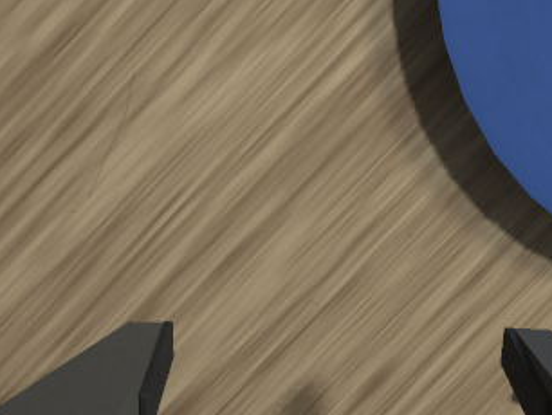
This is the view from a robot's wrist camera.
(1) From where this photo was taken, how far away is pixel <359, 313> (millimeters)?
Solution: 224
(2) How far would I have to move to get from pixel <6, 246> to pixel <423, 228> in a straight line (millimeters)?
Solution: 130
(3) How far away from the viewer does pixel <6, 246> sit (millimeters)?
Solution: 205
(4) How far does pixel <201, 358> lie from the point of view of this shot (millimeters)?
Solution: 223
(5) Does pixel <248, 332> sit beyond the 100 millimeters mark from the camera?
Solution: yes
